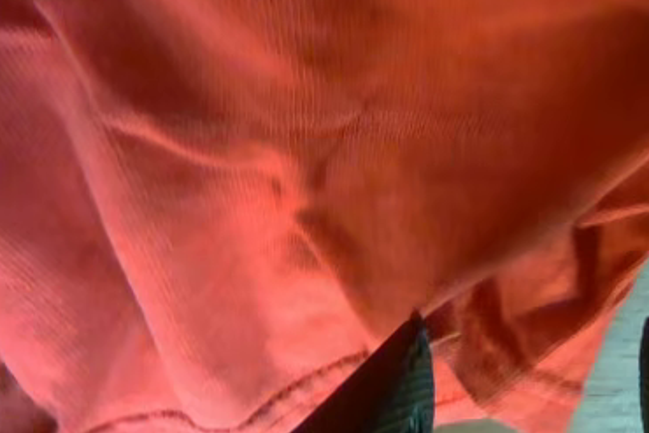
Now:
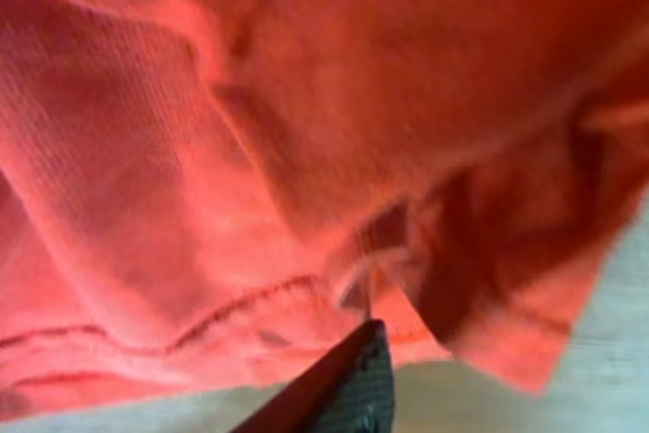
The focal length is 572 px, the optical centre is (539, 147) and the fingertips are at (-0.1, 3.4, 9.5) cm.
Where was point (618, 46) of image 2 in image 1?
[604, 174]
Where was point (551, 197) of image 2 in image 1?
[562, 279]
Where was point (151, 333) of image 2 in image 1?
[228, 414]
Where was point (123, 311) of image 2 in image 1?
[208, 396]
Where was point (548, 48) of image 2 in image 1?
[553, 178]
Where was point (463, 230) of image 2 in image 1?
[494, 313]
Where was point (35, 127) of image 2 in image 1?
[163, 254]
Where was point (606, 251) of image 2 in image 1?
[607, 320]
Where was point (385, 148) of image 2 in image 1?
[430, 253]
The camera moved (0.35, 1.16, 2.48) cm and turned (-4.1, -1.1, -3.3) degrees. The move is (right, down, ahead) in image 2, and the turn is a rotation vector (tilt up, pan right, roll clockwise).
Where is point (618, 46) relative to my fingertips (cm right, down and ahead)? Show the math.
Match in image 1: (604, 174)
Lens distortion: small
Without the rotation = (604, 174) rotated by (4.1, 1.1, 3.3) degrees = (615, 137)
Disparity in y = 137 - 46 = 91 px
Pixels from centre = 137 - 147 = -10 px
Depth = (focal length * move down - pixels from centre * move ahead) / disparity = (572 * 1.16 - (-10) * 2.48) / 91 = (663.52 - (-24.8)) / 91 = 688.32 / 91 = 7.6 cm
Right of the camera = (x - centre x) * depth / focal length = (618 - 539) * 7.6 / 572 = 1.0 cm
Down from the camera = (y - centre y) * depth / focal length = (46 - 147) * 7.6 / 572 = -1.3 cm
Offset = (right, down, depth) - fingertips = (1.0, -1.3, 7.6) - (-0.1, 3.4, 9.5) = (1.1, -4.7, -1.9) cm
Between the fingers? no
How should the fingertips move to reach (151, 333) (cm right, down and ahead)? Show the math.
Match in image 1: (228, 414)
Lens distortion: small
Without the rotation = (228, 414) rotated by (4.1, 1.1, 3.3) degrees = (238, 346)
Disparity in x = 238 - 151 = 87 px
Pixels from centre = 238 - 539 = -301 px
Depth = (focal length * move right - pixels from centre * move ahead) / disparity = (572 * 0.35 - (-301) * 2.48) / 87 = (200.2 - (-746.48)) / 87 = 946.68 / 87 = 10.9 cm
Right of the camera = (x - centre x) * depth / focal length = (151 - 539) * 10.9 / 572 = -7.4 cm
Down from the camera = (y - centre y) * depth / focal length = (333 - 147) * 10.9 / 572 = 3.5 cm
Offset = (right, down, depth) - fingertips = (-7.4, 3.5, 10.9) - (-0.1, 3.4, 9.5) = (-7.3, 0.1, 1.4) cm
Between the fingers? no
